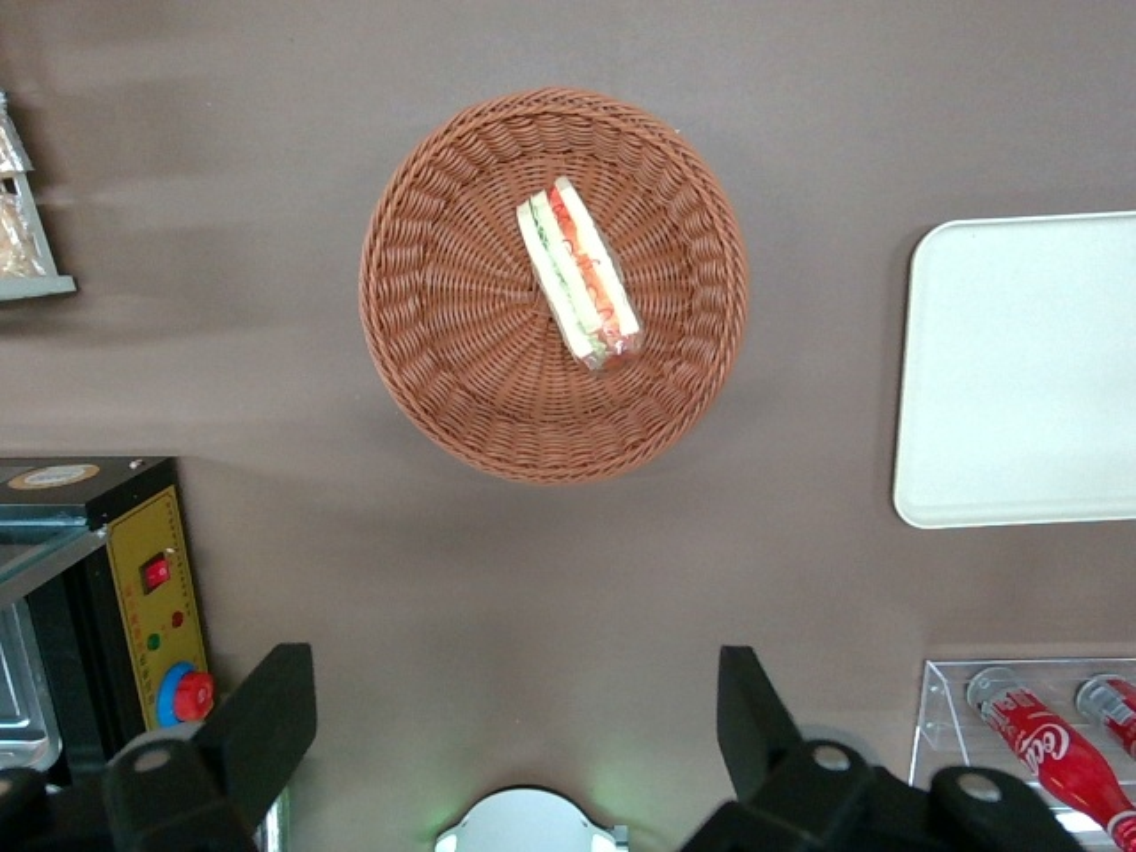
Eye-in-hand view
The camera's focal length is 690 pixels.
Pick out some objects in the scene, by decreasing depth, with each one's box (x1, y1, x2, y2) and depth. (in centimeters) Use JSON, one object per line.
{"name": "clear plastic bin", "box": [909, 659, 1136, 850], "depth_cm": 68.1}
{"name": "white rectangular tray", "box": [893, 213, 1136, 527], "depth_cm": 59.1}
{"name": "brown wicker basket", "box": [360, 89, 747, 483], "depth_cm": 56.7}
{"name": "white rack", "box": [0, 92, 76, 302], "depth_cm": 55.6}
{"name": "red soda bottle", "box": [967, 667, 1136, 852], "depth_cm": 55.3}
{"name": "black yellow machine", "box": [0, 458, 213, 786], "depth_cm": 52.3}
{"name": "wrapped sandwich", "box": [517, 178, 643, 371], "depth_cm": 47.4}

